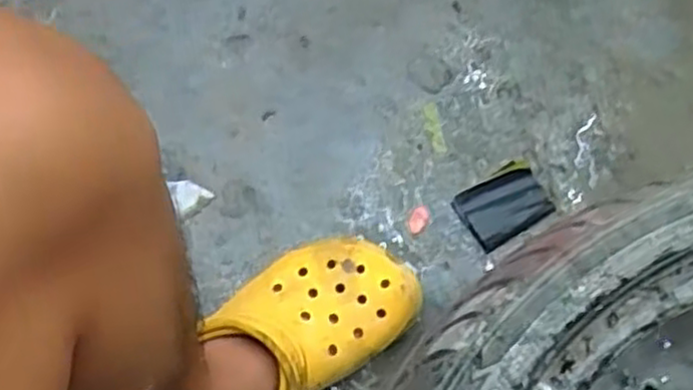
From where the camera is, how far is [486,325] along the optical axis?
0.40 m

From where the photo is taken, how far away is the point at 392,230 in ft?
2.08

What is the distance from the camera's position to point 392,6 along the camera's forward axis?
0.70 m

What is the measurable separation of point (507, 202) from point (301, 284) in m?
0.19

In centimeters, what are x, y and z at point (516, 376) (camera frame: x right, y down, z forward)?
(8.8, 9.4, 38.6)

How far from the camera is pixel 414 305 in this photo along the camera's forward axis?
583mm

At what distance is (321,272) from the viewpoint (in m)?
0.59

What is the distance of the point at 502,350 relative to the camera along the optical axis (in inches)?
15.44

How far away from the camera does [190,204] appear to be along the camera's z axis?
64.9 cm

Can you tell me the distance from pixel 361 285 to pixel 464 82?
21.5cm

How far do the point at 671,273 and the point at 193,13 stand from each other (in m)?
0.47

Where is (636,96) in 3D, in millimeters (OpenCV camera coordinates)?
(261, -88, 674)

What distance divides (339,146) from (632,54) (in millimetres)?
282

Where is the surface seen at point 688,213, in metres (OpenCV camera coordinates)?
(0.187, 0.010, 0.410)

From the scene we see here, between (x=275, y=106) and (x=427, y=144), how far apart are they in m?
0.14

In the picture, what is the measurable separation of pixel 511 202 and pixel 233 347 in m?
0.27

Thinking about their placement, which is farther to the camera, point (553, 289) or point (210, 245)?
point (210, 245)

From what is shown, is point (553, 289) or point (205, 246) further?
point (205, 246)

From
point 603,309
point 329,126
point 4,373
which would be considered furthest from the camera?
point 329,126

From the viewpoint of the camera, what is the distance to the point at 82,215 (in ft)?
0.69

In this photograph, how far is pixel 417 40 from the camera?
680 mm

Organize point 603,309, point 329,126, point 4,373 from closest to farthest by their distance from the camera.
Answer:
point 4,373 → point 603,309 → point 329,126

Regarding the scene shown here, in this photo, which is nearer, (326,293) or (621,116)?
(326,293)
